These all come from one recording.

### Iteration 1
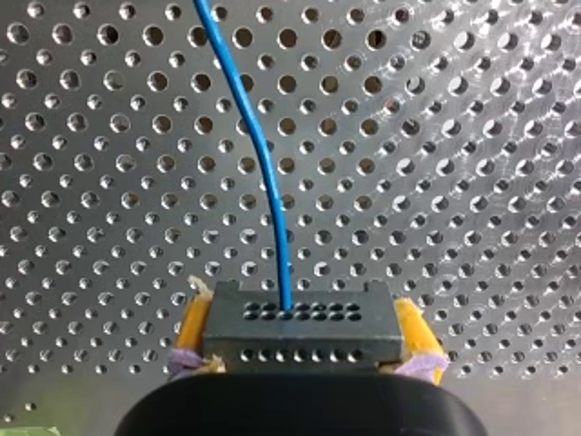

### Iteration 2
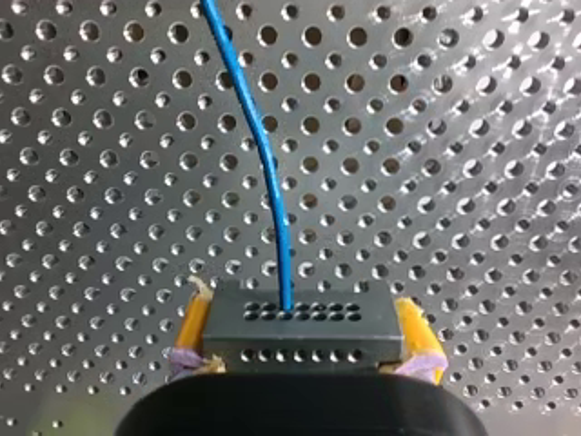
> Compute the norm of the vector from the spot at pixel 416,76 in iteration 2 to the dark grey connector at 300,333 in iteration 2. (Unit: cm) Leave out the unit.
17.2
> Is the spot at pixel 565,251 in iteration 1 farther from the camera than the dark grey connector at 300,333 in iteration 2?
yes
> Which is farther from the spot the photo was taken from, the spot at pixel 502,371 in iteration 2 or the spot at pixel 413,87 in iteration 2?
spot at pixel 502,371 in iteration 2
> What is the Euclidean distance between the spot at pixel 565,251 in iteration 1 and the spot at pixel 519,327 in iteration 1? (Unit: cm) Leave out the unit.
5.5
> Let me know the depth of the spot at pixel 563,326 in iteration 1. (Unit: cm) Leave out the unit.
31.9
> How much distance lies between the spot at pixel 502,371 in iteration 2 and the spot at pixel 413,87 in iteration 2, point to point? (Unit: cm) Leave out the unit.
17.7
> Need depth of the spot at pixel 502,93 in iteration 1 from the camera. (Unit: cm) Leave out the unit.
26.3
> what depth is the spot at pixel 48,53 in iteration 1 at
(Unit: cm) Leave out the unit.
25.4
